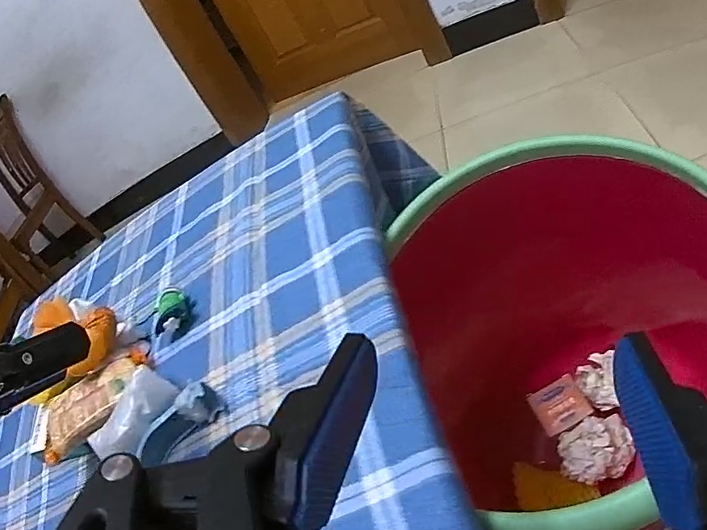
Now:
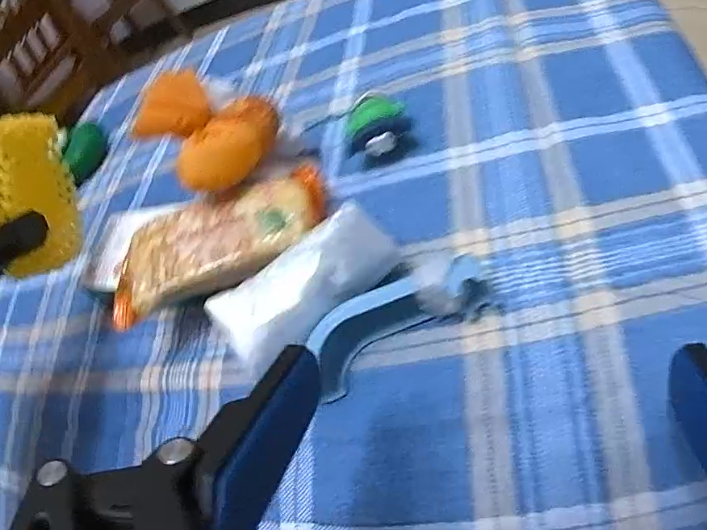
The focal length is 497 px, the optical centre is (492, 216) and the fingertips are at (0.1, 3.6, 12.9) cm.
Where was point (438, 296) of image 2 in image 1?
[187, 411]
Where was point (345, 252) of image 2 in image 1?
[145, 395]
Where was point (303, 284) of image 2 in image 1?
[127, 418]
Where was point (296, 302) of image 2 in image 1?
[126, 429]
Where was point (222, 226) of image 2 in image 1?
[92, 394]
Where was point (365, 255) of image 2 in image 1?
[157, 395]
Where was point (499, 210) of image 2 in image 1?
[231, 351]
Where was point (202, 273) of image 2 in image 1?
[85, 423]
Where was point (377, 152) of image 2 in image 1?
[171, 329]
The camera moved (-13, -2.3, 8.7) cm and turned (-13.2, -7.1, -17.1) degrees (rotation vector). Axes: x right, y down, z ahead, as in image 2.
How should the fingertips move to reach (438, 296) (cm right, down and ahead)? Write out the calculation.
Same point in image 1: (187, 411)
Lens distortion: too large to triangulate
Estimated depth ≈ 15.5 cm
Right of the camera = (x - centre x) × depth / focal length = (438 - 492) × 15.5 / 497 = -1.7 cm
Down from the camera = (y - centre y) × depth / focal length = (296 - 216) × 15.5 / 497 = 2.5 cm
From the fingertips = (right, down, depth) - fingertips = (-1.7, 2.5, 15.5) - (0.1, 3.6, 12.9) = (-1.8, -1.1, 2.6) cm
Between the fingers? no
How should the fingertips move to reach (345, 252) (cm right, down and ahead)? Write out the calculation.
Same point in image 1: (145, 395)
Lens distortion: too large to triangulate
Estimated depth ≈ 16.2 cm
Right of the camera = (x - centre x) × depth / focal length = (345 - 492) × 16.2 / 497 = -4.8 cm
Down from the camera = (y - centre y) × depth / focal length = (252 - 216) × 16.2 / 497 = 1.2 cm
From the fingertips = (right, down, depth) - fingertips = (-4.8, 1.2, 16.2) - (0.1, 3.6, 12.9) = (-4.9, -2.4, 3.3) cm
Between the fingers? no
